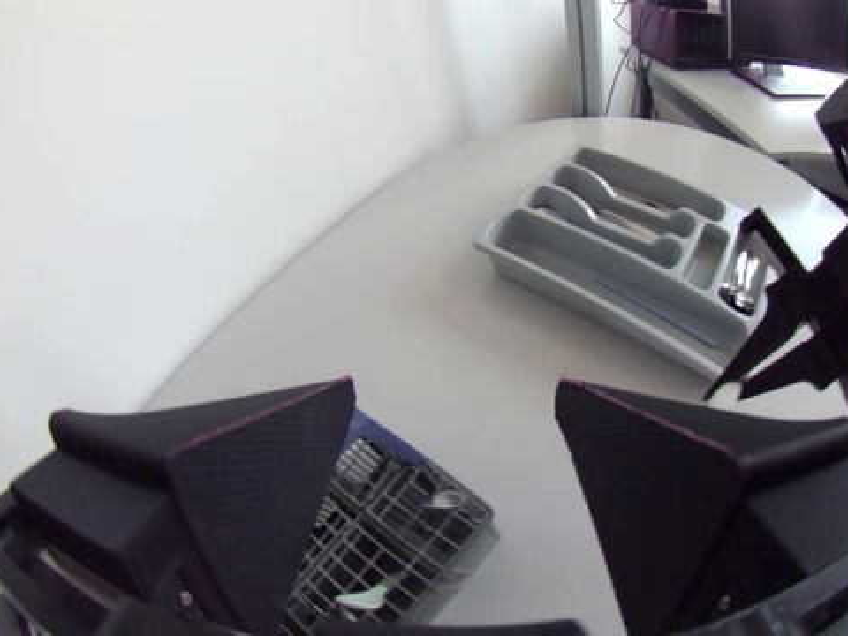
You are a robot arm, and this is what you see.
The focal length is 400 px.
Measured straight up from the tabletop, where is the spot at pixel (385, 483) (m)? 0.121m
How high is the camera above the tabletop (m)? 0.382m
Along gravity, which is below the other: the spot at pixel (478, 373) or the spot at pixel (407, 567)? the spot at pixel (478, 373)
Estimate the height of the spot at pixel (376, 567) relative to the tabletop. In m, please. 0.122m
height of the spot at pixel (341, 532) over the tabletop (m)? 0.124m
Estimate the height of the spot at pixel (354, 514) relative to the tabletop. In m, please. 0.116m
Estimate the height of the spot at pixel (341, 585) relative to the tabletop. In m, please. 0.121m
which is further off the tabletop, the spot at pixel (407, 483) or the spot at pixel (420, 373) the spot at pixel (407, 483)
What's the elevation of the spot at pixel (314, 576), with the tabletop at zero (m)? 0.122m
